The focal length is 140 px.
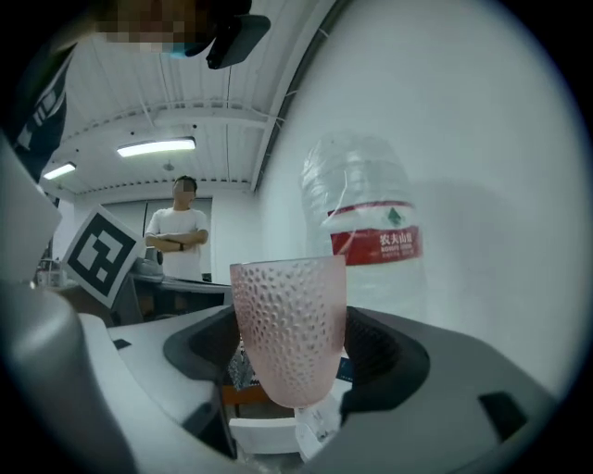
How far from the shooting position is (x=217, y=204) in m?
2.91

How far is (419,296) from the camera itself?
7.18 inches

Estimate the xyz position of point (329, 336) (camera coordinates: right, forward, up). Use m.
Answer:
(0.019, 0.067, -0.055)

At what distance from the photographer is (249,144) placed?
1963 mm

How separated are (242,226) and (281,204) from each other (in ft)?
5.84

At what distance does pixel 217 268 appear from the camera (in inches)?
106.93

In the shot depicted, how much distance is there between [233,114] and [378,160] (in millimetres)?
1920

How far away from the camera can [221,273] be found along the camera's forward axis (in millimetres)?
2716

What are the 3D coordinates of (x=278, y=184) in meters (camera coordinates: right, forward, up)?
(-0.200, 1.603, 0.632)

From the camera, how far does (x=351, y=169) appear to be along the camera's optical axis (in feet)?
0.72

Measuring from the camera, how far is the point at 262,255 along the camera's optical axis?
2654 mm

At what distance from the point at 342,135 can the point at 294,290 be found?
0.30m

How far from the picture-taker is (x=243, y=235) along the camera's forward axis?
2.92 m

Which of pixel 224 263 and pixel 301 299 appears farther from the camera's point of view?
pixel 224 263

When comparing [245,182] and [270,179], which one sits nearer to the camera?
[270,179]

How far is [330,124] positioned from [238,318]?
0.91m

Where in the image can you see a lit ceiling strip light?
[155,146]

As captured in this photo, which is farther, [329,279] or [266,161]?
[266,161]

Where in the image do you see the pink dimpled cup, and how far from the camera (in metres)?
[289, 315], 0.062 metres
